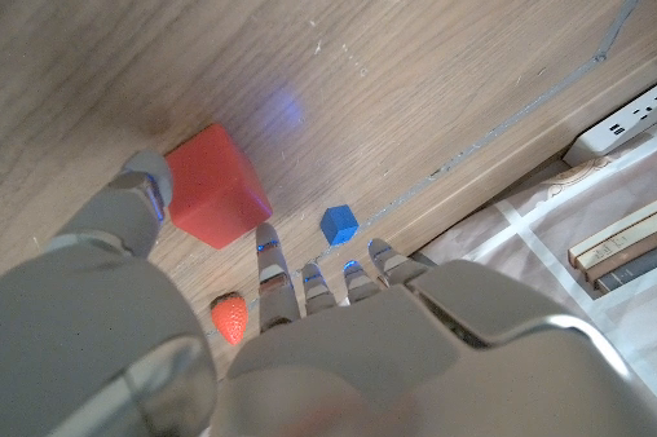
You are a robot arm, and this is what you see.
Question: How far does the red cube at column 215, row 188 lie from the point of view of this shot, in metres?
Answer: I'd estimate 0.140 metres.

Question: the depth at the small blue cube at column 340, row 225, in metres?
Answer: The camera is 0.274 metres from the small blue cube at column 340, row 225.

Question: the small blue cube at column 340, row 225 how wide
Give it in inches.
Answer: It measures about 1.3 inches.

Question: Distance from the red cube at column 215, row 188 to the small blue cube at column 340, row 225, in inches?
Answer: roughly 6.0 inches

